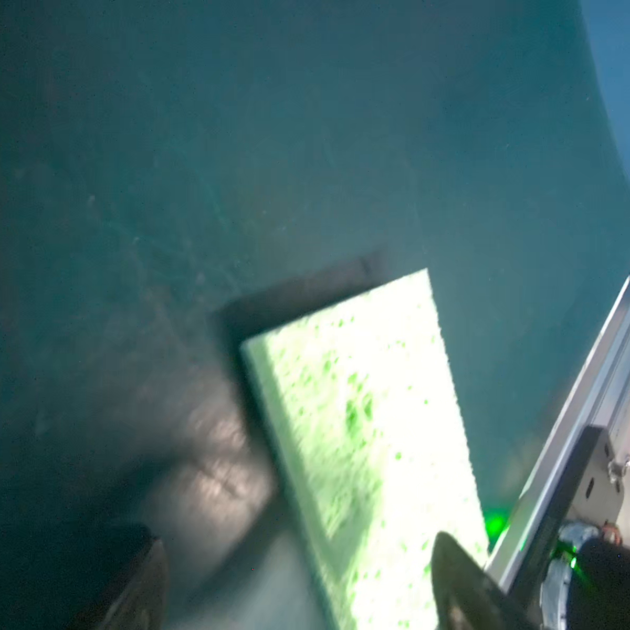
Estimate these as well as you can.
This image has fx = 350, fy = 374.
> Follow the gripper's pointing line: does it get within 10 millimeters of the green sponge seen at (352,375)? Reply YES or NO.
NO
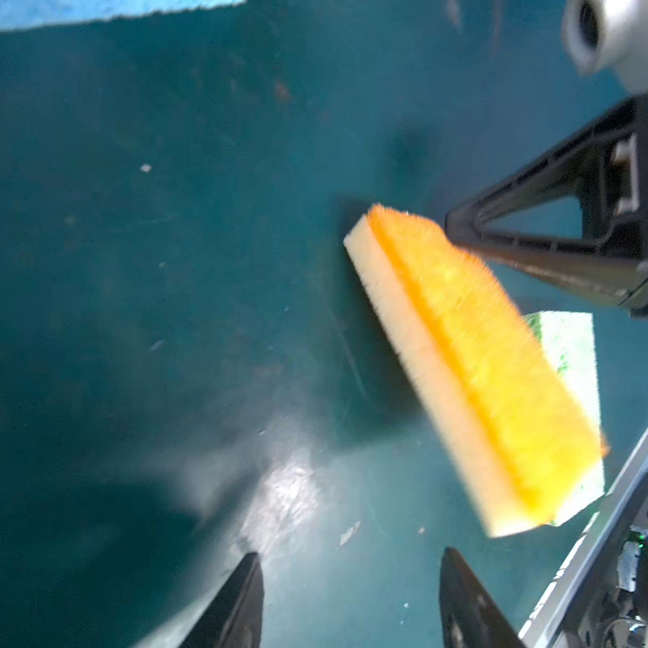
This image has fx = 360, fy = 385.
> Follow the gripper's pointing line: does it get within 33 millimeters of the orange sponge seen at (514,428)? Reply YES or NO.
NO
